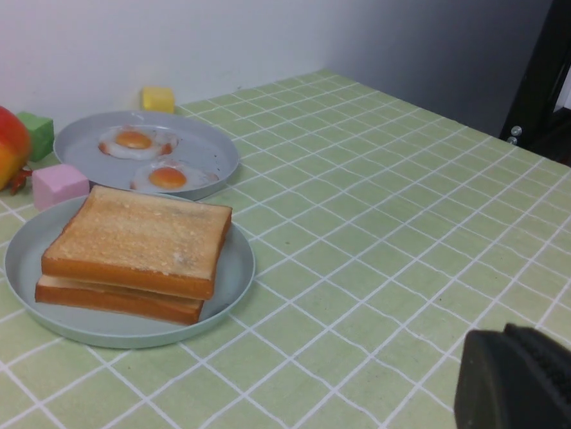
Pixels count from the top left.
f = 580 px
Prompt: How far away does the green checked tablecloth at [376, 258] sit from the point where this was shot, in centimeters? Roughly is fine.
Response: It's roughly 53 cm from the lens.

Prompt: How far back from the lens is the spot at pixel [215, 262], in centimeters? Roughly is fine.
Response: It's roughly 42 cm from the lens.

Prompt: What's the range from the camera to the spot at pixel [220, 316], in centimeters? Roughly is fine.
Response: Roughly 41 cm.

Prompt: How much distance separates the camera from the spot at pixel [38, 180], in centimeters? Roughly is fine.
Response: Close to 50 cm.

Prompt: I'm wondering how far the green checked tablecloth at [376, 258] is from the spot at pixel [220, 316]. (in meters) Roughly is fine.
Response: Best guess: 0.18 m.

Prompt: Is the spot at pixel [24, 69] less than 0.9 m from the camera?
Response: yes

